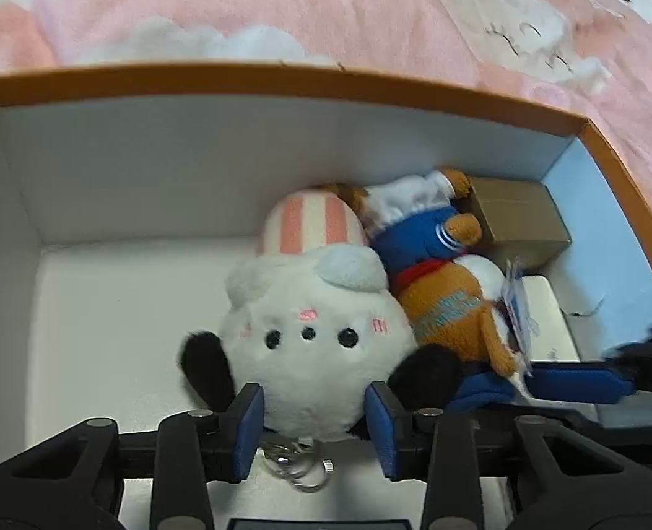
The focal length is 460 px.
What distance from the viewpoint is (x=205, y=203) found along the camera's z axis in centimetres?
21.8

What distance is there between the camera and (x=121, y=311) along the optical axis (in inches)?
8.43

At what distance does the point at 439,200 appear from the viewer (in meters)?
0.221

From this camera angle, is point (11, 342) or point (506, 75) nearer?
point (11, 342)

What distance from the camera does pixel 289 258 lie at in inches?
7.21

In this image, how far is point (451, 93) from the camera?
0.191 metres

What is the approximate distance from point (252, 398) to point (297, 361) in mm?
37

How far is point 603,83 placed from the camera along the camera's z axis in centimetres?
39.9

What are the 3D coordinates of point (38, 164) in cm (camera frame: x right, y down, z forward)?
(-12.6, -4.5, 17.1)

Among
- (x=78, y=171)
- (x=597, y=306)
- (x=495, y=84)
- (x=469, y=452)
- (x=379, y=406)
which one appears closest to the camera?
(x=469, y=452)

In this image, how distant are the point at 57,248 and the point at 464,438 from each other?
0.223 metres

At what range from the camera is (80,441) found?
3.22 inches

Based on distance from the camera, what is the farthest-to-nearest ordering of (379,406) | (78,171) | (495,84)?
1. (495,84)
2. (78,171)
3. (379,406)

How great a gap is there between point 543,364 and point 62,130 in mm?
218

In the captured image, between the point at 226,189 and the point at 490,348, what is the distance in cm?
13.8

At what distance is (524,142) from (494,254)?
6.3cm

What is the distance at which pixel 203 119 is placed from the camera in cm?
17.7

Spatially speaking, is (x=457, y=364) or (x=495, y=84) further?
(x=495, y=84)

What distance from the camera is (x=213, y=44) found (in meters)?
0.251

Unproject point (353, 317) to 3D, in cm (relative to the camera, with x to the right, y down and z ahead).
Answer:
(1.0, 1.9, 16.8)

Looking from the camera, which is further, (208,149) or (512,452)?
(208,149)

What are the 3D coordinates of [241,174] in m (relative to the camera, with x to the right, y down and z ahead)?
(-0.039, -0.042, 0.208)

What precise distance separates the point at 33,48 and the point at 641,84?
2.095ft
